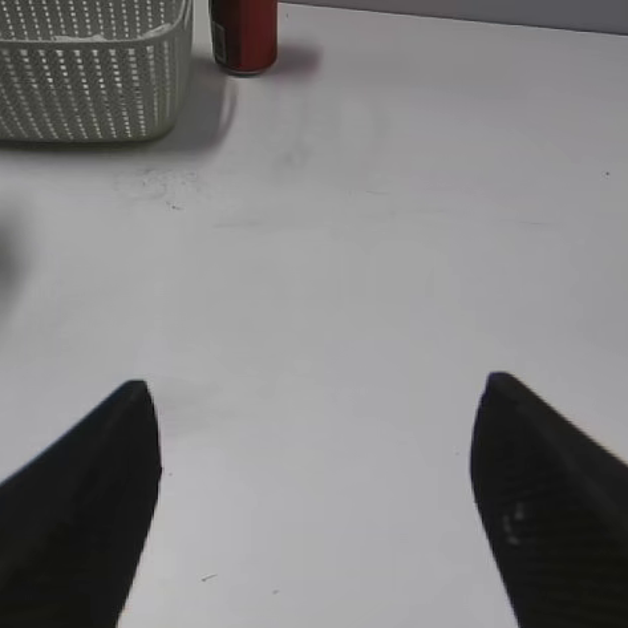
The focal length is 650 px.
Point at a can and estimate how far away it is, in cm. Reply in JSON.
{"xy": [243, 35], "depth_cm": 52.2}
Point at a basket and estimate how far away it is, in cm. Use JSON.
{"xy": [47, 78], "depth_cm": 42.2}
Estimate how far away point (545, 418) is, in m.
0.10
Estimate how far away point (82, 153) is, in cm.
48.3
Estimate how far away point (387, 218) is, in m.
0.45
